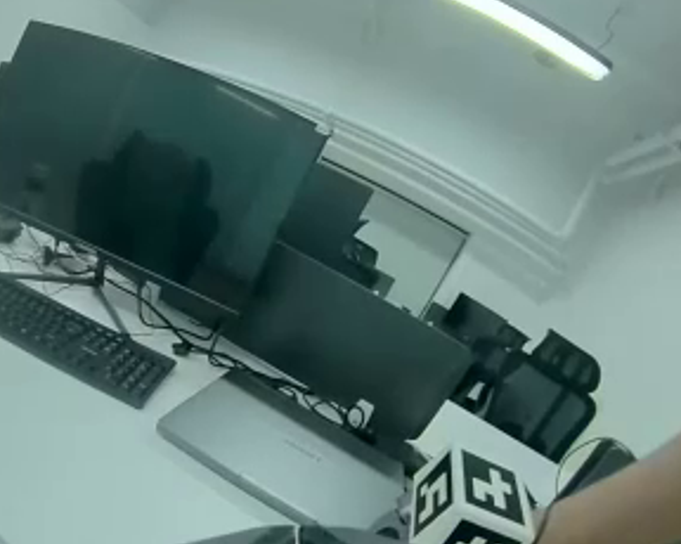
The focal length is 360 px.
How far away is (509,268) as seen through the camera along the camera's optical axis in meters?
3.542

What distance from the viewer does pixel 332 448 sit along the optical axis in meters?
0.523

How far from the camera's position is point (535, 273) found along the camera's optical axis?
3495mm

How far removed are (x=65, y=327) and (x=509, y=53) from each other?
12.702 ft

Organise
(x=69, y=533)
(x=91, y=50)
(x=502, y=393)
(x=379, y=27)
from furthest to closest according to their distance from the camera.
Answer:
1. (x=379, y=27)
2. (x=502, y=393)
3. (x=91, y=50)
4. (x=69, y=533)

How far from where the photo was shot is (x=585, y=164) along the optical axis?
10.172ft

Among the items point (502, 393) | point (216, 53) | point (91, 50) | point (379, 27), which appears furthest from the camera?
point (216, 53)

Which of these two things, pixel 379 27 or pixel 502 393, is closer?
pixel 502 393

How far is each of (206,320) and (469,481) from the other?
660mm

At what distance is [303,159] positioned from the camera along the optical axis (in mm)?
602

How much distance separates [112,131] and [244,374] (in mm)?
499

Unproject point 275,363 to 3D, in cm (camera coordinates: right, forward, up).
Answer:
(-13.7, 73.1, -19.2)

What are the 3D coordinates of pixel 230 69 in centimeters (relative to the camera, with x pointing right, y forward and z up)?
(-111.5, 362.5, 223.2)

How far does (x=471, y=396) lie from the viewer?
275.0cm

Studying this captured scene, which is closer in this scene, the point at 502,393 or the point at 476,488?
the point at 476,488

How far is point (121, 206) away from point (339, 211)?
1.644 ft

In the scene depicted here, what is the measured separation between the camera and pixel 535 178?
10.464ft

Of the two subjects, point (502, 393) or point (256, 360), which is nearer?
point (256, 360)

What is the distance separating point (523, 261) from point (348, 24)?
2.914m

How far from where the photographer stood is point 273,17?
3.545m

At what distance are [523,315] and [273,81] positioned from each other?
11.328 feet

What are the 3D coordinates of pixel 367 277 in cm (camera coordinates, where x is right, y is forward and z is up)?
(22.2, 293.3, -4.5)

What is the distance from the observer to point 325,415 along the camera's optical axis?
660 millimetres
